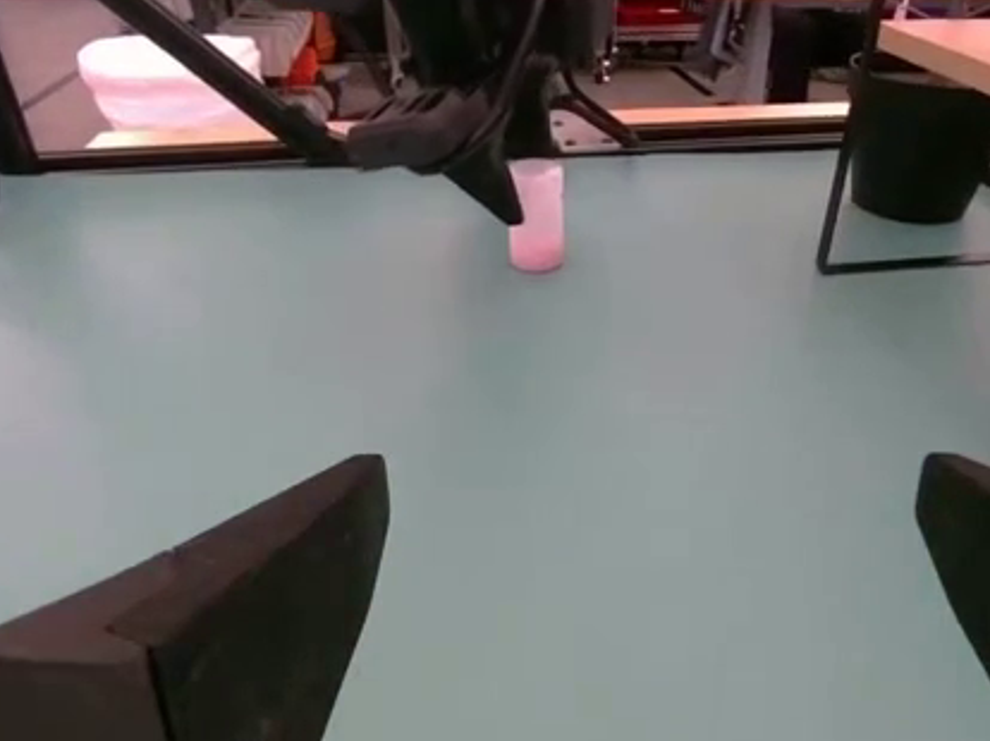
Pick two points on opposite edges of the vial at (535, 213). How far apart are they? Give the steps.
Physical size ≈ 6.7 cm
Edge pixels: (534, 158), (537, 273)
Apparent size = √((537 - 534)² + (273 - 158)²) = 115 px
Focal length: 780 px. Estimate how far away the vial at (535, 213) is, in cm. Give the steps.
Distance = focal length × physical size / apparent size = 780 × 6.7 / 115 = 45.4 cm
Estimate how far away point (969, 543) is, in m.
0.094
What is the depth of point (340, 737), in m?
0.219
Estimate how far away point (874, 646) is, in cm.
25.0
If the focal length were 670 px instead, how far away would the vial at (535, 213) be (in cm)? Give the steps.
Distance = focal length × physical size / apparent size = 670 × 6.7 / 115 = 39.0 cm
